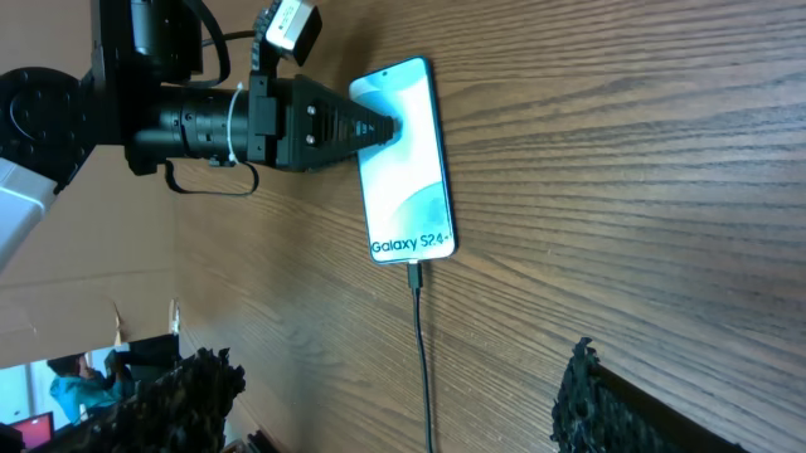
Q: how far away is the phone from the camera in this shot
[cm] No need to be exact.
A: 33 cm from the camera.
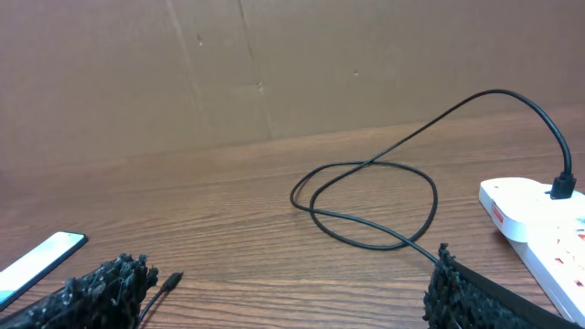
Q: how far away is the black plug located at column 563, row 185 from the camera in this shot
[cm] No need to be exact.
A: 27 cm from the camera.
